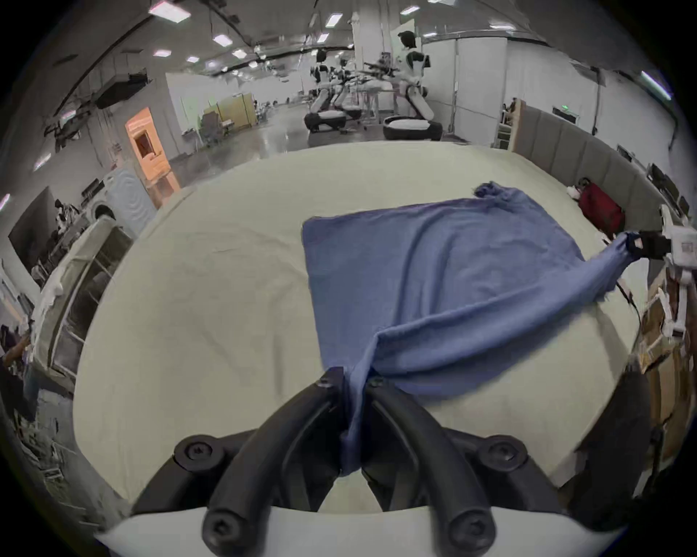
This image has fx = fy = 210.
Q: Hey, which is nearer the camera, the surface at (329, 321) or the surface at (242, 292)?
[A] the surface at (242, 292)
[B] the surface at (329, 321)
A: [B]
Q: What's the extra depth of the surface at (327, 250) beyond the surface at (249, 393)?
[A] 14 cm
[B] 9 cm
A: [A]
Q: Does the camera see the surface at (469, 237) at a greater distance than the surface at (226, 408)?
[A] No
[B] Yes
A: [B]
Q: From where this photo was taken, how far away is the surface at (194, 164)?
[A] 327 cm
[B] 110 cm
[C] 228 cm
[D] 158 cm
A: [A]
Q: How far does the surface at (194, 164) sit from the surface at (242, 292)?
[A] 939 cm
[B] 513 cm
[C] 1717 cm
A: [B]
